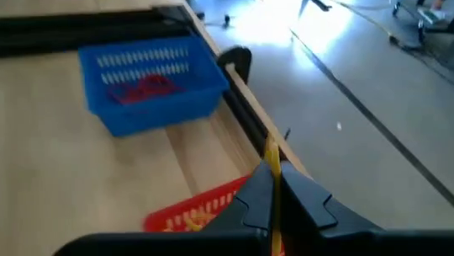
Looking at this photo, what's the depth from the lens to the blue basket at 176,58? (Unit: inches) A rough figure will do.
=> about 15 in
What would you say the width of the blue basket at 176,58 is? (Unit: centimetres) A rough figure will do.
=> about 15 cm
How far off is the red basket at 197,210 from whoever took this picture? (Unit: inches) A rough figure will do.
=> about 9 in
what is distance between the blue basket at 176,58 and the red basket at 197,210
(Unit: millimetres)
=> about 237 mm
